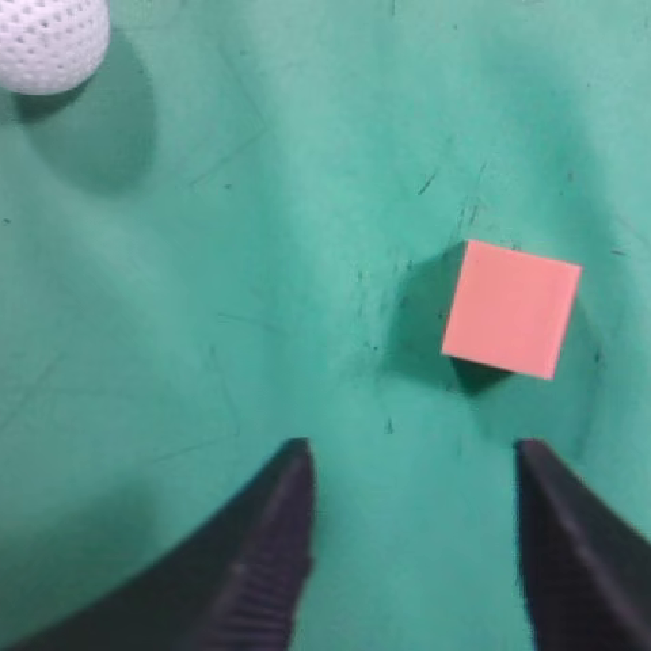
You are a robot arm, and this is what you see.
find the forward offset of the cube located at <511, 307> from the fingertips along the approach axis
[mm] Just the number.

54

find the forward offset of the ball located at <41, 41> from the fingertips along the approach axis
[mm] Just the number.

81

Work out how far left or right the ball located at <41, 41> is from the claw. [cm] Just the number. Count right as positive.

-9.0

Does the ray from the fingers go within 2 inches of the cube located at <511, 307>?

yes

